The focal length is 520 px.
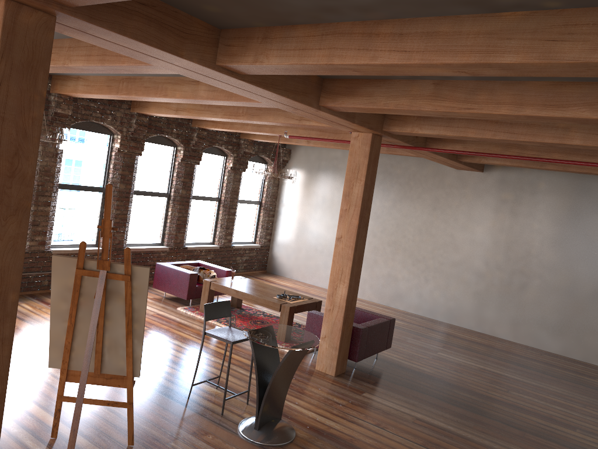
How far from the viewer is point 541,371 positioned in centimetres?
807

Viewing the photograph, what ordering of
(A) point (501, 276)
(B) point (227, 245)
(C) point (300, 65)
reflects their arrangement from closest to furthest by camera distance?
(C) point (300, 65), (A) point (501, 276), (B) point (227, 245)

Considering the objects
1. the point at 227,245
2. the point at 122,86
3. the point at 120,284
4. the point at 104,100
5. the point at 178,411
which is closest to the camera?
the point at 120,284

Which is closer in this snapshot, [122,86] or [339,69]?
[339,69]

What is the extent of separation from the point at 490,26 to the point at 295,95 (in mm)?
2266

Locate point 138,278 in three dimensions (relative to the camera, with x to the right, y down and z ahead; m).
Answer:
(-1.18, 0.58, 3.82)

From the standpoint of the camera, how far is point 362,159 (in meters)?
6.44

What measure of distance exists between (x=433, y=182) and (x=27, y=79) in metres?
8.95

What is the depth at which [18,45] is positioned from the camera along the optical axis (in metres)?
2.84

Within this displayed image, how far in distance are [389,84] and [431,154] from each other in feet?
11.8

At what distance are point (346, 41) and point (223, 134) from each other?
315 inches

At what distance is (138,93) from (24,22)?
3.87m

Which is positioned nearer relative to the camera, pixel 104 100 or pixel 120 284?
pixel 120 284

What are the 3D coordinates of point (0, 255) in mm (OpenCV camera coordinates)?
(-1686, 308, 2919)

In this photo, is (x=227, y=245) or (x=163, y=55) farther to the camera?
(x=227, y=245)

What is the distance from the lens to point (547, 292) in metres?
9.42

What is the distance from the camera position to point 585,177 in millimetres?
9186

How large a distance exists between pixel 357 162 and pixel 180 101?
234cm

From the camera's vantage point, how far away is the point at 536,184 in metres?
9.62

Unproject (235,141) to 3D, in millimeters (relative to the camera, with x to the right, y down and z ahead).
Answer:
(-1393, -1291, 11374)

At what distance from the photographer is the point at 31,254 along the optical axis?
8.00m

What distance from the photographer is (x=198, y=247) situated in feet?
35.9

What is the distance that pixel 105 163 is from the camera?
9067 mm
